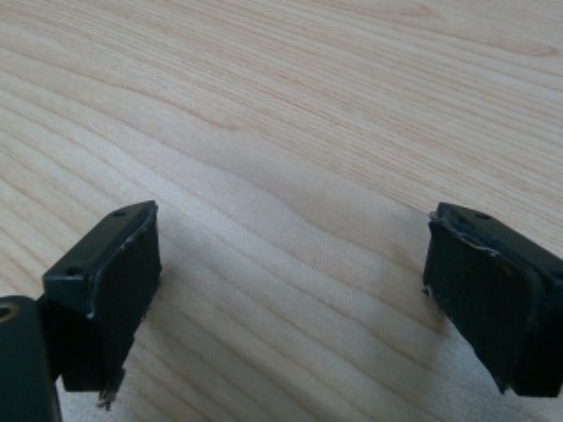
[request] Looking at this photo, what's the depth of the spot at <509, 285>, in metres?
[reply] It's about 0.068 m away.
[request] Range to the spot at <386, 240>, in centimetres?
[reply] About 11.5 cm from the camera.
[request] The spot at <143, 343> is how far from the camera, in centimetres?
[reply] That's 9.7 cm.
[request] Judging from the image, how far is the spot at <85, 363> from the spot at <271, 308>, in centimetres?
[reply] It's about 5.0 cm.
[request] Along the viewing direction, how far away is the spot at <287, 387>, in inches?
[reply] About 3.7 in from the camera.
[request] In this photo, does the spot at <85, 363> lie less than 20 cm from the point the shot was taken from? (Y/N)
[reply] Y.
